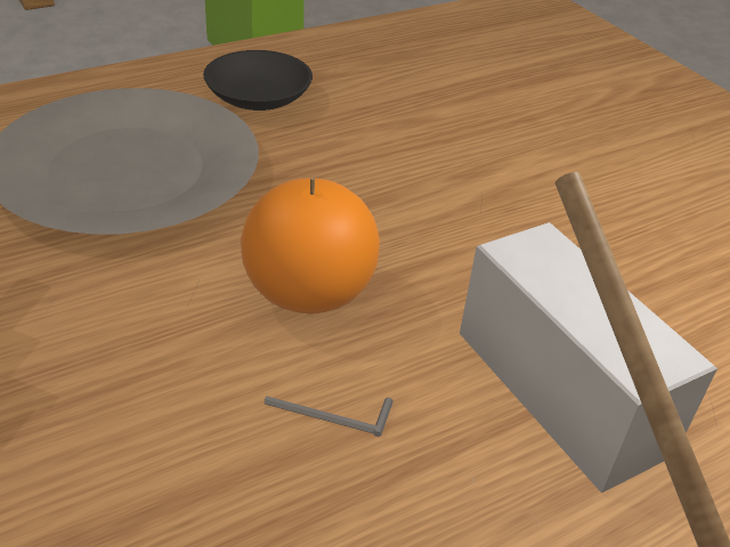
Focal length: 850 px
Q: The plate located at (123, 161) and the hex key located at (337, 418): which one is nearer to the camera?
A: the hex key
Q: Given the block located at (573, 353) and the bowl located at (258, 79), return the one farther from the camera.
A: the bowl
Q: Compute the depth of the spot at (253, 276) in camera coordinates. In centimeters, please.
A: 48.2 centimeters
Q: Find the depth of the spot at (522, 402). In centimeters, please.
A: 46.5 centimeters
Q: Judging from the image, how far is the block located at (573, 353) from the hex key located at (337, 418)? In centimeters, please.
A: 12.7 centimeters
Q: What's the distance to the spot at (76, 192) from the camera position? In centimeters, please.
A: 58.3 centimeters
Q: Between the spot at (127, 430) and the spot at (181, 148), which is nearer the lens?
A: the spot at (127, 430)
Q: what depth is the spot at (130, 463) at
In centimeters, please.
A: 42.1 centimeters
